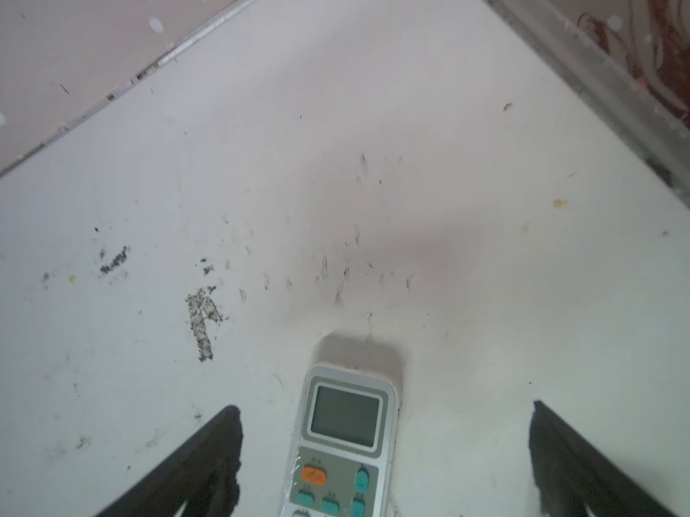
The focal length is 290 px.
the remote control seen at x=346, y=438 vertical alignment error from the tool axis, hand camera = 6.3 cm down
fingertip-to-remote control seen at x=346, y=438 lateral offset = 2.0 cm left
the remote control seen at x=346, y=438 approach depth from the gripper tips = 3.4 cm
